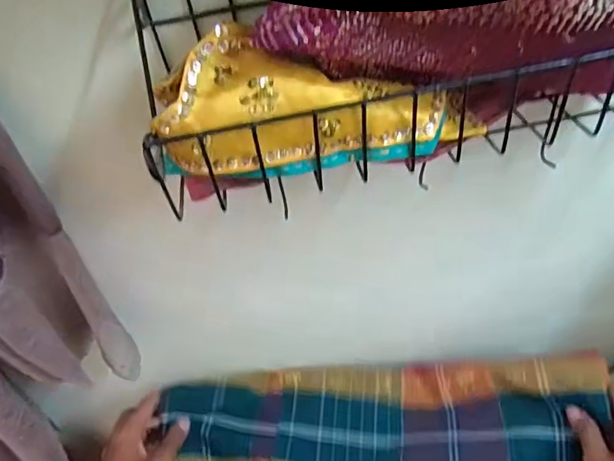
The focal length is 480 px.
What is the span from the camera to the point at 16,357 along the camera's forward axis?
387 millimetres

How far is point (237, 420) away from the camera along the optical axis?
529 millimetres

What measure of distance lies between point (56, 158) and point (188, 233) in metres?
0.14

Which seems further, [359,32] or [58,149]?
[58,149]

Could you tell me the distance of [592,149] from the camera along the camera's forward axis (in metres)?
0.42

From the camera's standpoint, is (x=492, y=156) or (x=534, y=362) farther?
(x=534, y=362)

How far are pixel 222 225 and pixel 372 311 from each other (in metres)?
0.18

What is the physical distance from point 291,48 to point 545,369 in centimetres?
43.3

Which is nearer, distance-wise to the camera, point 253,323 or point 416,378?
point 253,323

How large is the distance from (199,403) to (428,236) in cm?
29.9

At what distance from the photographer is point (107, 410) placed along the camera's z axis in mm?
611

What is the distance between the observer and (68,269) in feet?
1.25

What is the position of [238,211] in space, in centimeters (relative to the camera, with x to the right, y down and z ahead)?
(-6.4, -1.7, 44.6)

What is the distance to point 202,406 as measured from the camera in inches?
20.33

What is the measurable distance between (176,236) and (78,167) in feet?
0.36

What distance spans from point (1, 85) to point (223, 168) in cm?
16.5

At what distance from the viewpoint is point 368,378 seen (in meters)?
0.57

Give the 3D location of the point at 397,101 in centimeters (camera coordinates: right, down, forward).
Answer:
(4.6, -6.6, 24.6)

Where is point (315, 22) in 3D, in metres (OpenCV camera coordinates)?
(0.004, -0.097, 0.223)

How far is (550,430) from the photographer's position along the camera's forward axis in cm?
47.8

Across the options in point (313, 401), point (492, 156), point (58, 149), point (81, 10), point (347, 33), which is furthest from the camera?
point (313, 401)

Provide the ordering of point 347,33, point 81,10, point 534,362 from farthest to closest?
point 534,362, point 81,10, point 347,33

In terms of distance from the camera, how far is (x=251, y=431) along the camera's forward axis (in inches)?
20.34
